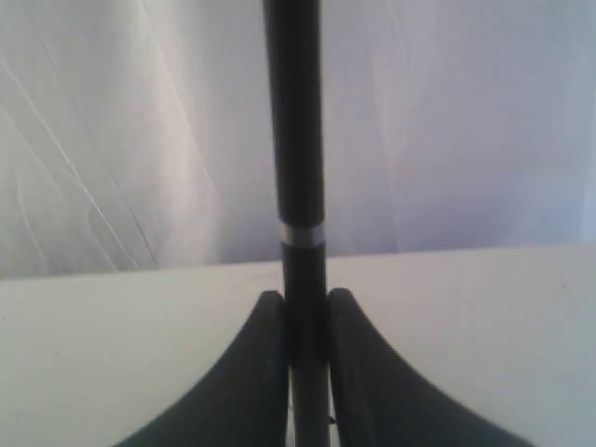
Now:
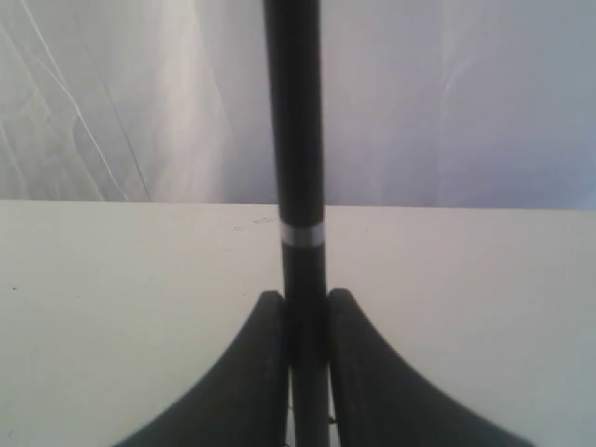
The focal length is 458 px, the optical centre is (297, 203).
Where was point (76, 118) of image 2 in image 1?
[90, 205]
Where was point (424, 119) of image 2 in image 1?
[375, 188]
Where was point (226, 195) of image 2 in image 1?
[222, 256]
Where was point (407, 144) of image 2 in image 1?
[365, 207]
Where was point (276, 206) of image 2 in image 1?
[265, 267]
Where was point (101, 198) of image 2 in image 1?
[114, 267]
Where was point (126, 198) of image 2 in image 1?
[136, 265]
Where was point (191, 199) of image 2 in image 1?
[192, 262]
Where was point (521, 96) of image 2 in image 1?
[447, 167]
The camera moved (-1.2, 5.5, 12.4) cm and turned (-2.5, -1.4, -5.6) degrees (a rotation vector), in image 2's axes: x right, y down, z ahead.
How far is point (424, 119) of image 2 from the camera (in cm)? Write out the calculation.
Same point in image 1: (375, 188)
Lens distortion: small
With the camera's turn undone = (375, 188) rotated by (2.5, 1.4, 5.6) degrees = (389, 176)
Parallax in y = 176 − 119 = 57 px
Pixels from centre = 176 − 203 = -27 px
Depth = (focal length × move down − pixels from centre × move ahead) ÷ parallax = (458 × 5.5 − (-27) × 12.4) ÷ 57 = (2519 − (-334.8)) ÷ 57 = 2853.8 ÷ 57 = 50.1 cm
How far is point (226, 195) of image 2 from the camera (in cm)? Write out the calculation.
Same point in image 1: (222, 256)
Lens distortion: small
With the camera's turn undone = (222, 256) rotated by (2.5, 1.4, 5.6) degrees = (230, 229)
Parallax in y = 229 − 195 = 34 px
Pixels from centre = 229 − 203 = 26 px
Depth = (focal length × move down − pixels from centre × move ahead) ÷ parallax = (458 × 5.5 − 26 × 12.4) ÷ 34 = (2519 − 322.4) ÷ 34 = 2196.6 ÷ 34 = 64.6 cm
